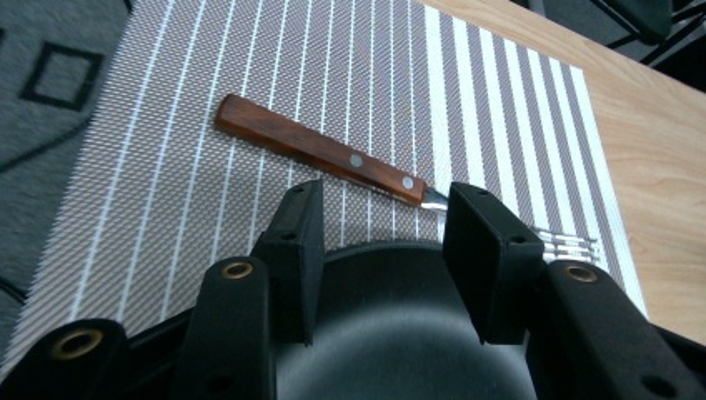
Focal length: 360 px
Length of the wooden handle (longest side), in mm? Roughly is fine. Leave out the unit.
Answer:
97
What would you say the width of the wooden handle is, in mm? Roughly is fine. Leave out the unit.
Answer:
15
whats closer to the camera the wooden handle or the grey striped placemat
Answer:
wooden handle
